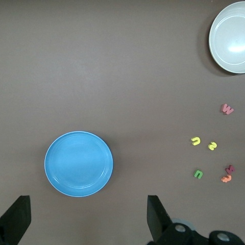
How far laterally do the gripper fingers have to travel to be aligned with the blue plate seen at (x=78, y=163)?
Answer: left 2.4in
distance from camera to the blue plate seen at (x=78, y=163)?
Answer: about 23.3in
